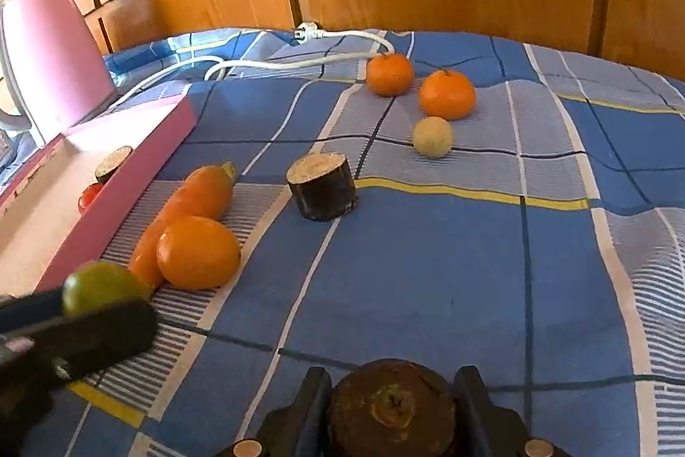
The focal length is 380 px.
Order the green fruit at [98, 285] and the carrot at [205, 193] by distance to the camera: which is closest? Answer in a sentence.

Looking at the green fruit at [98, 285] and the carrot at [205, 193], the camera sits closer to the green fruit.

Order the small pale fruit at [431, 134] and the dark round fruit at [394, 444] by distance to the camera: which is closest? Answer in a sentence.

Looking at the small pale fruit at [431, 134] and the dark round fruit at [394, 444], the camera sits closer to the dark round fruit.

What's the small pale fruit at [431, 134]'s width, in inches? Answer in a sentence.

The estimated width of the small pale fruit at [431, 134] is 1.0 inches.

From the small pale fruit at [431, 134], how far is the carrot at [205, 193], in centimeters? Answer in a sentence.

The actual distance between the small pale fruit at [431, 134] and the carrot at [205, 193] is close to 13.1 centimeters.

